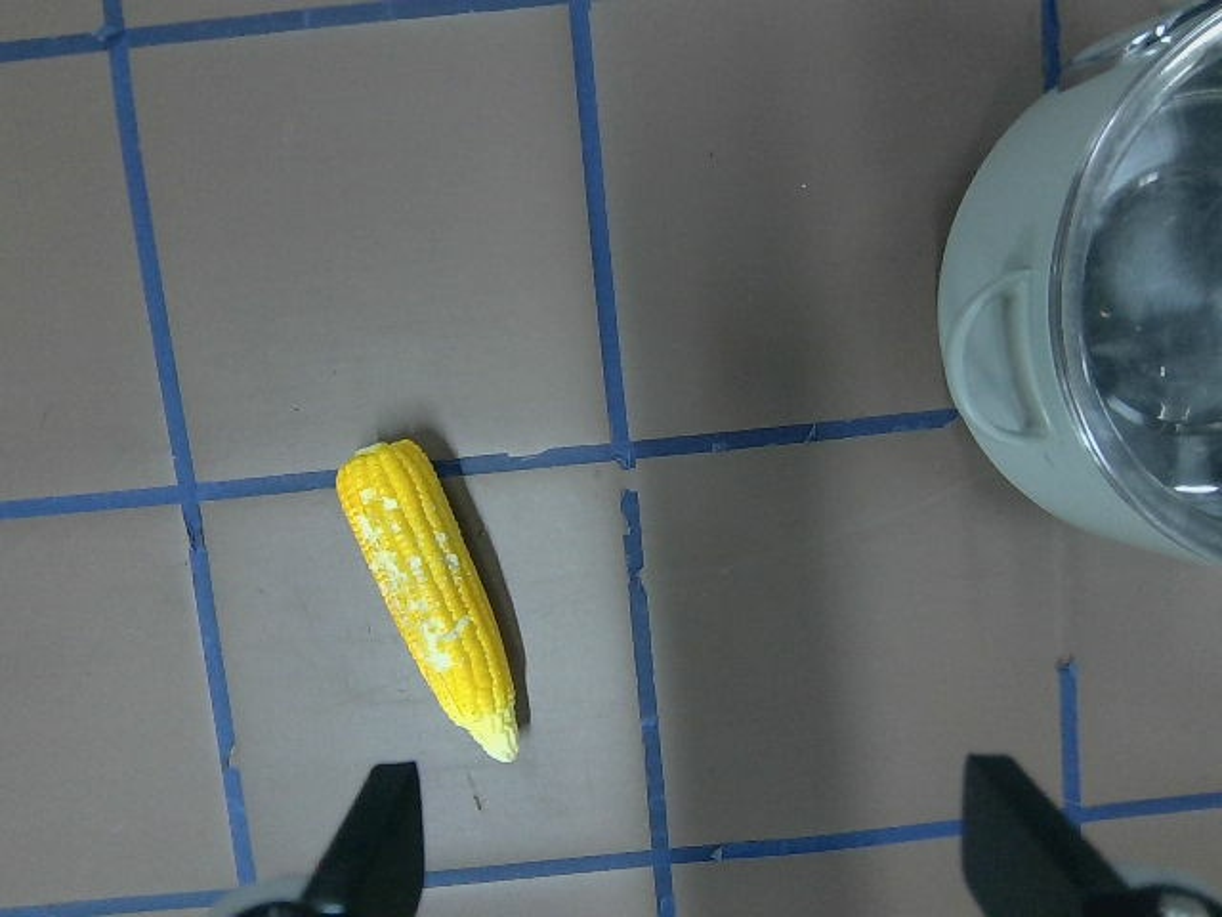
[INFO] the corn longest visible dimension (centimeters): 19
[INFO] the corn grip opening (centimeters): 5
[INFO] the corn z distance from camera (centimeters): 44
